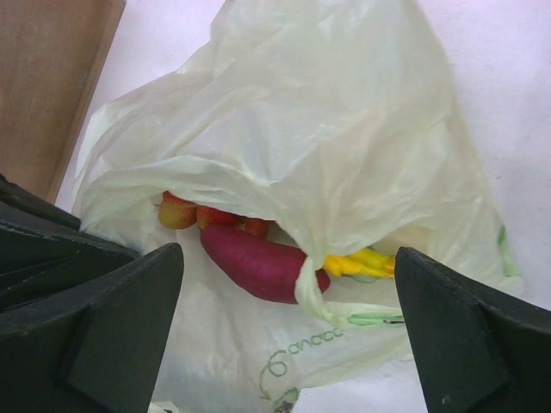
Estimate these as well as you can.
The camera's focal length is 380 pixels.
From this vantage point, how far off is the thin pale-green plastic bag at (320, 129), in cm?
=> Its depth is about 19.6 cm.
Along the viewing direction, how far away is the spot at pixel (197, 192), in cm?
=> Around 22.1 cm.
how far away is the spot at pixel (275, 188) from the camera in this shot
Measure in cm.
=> Its depth is about 19.5 cm.
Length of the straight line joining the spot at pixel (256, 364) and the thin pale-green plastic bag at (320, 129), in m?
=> approx 0.207 m
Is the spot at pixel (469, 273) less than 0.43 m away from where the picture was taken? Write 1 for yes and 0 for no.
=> 1
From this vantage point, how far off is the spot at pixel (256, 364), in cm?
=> Roughly 30.7 cm from the viewpoint.
